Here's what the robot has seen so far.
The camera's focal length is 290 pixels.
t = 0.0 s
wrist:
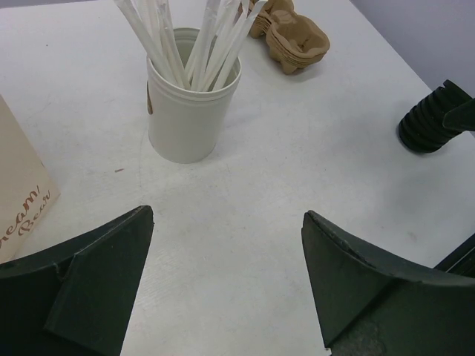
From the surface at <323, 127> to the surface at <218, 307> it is 14.2 inches.
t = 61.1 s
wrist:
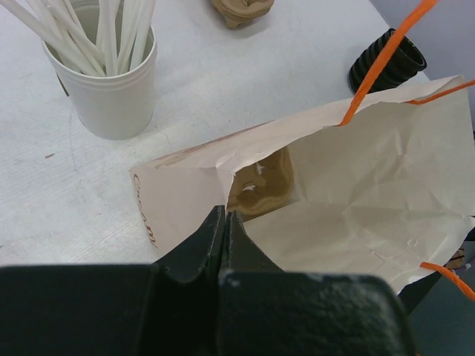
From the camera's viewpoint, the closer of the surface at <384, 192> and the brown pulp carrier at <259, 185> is the surface at <384, 192>.
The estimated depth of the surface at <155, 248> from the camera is 15.3 inches.
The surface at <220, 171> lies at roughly 6.1 inches from the camera.
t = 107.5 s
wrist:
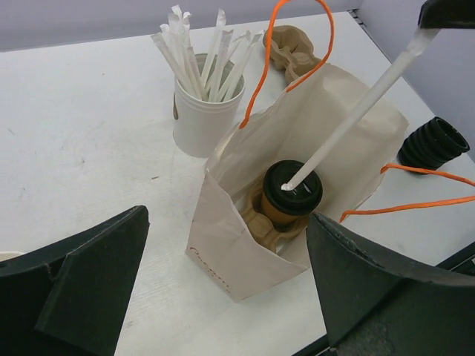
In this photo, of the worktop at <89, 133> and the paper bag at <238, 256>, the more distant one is the worktop.
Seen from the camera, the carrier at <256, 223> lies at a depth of 18.2 inches.
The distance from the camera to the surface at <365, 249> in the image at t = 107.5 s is 3.6 inches.
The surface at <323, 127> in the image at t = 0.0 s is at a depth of 21.2 inches.
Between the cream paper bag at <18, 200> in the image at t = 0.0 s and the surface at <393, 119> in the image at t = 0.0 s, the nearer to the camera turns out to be the cream paper bag at <18, 200> in the image at t = 0.0 s.
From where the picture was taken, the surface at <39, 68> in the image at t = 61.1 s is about 16.2 inches away.
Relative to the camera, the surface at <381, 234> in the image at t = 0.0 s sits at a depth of 18.3 inches.
